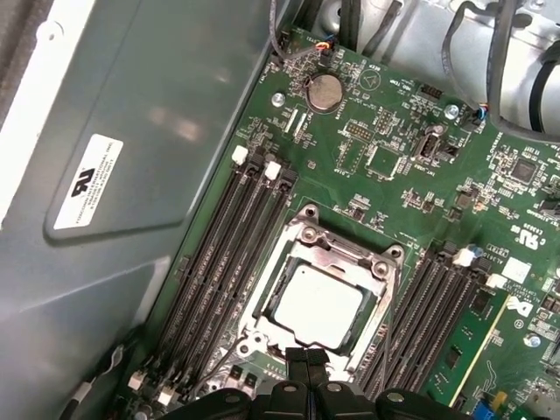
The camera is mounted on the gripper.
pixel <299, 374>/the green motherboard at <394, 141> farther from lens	green motherboard at <394, 141>
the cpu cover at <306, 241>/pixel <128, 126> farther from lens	cpu cover at <306, 241>
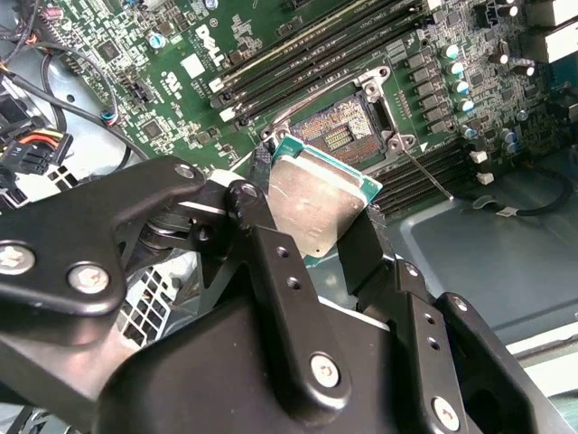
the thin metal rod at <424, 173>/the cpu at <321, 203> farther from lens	thin metal rod
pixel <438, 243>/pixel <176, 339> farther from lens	pixel <438, 243>
